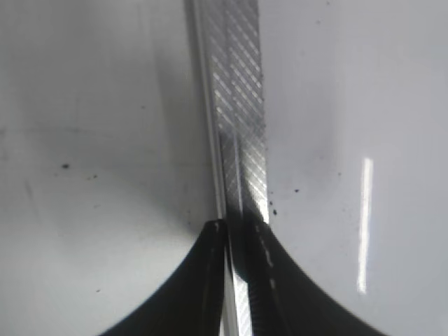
1. Is the shiny frame strip seen at (238, 104) less than 9cm from where the fingers end? Format: JSON
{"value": true}
